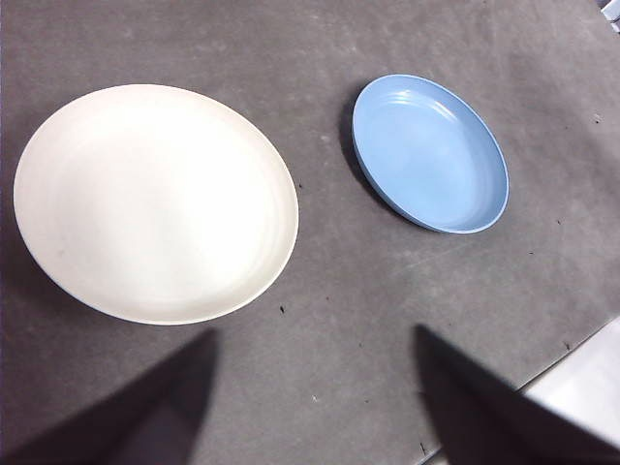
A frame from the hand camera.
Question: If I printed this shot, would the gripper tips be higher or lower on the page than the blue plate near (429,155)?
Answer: lower

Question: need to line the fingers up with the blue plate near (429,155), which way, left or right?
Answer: right

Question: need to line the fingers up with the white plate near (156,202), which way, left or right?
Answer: left

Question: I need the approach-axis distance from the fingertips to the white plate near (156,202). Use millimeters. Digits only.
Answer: 230

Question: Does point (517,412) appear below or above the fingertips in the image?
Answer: below

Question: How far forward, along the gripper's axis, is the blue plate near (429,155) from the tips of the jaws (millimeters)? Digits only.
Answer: 395

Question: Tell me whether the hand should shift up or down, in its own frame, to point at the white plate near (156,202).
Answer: down

